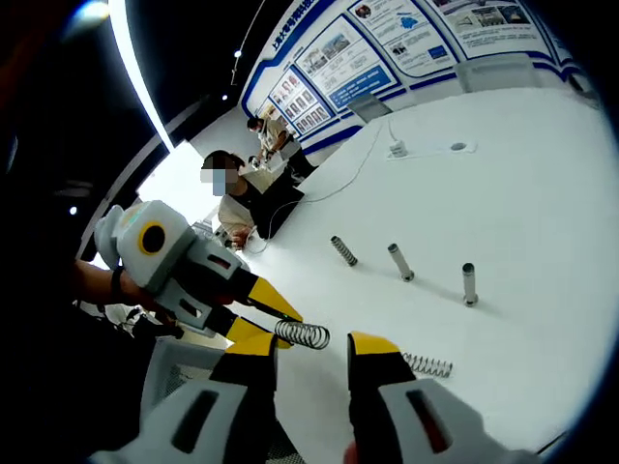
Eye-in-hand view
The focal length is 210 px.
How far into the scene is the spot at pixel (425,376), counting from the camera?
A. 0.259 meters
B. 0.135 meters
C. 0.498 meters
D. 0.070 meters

B

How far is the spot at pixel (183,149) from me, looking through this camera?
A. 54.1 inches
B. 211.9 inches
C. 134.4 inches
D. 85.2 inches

C

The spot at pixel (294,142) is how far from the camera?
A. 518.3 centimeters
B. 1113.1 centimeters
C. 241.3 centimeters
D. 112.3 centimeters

C

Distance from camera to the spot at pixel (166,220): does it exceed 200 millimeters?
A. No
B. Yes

A

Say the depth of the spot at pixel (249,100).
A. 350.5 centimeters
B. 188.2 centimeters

A

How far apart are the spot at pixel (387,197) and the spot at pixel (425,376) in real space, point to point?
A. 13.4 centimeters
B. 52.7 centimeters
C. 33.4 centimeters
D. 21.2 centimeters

C

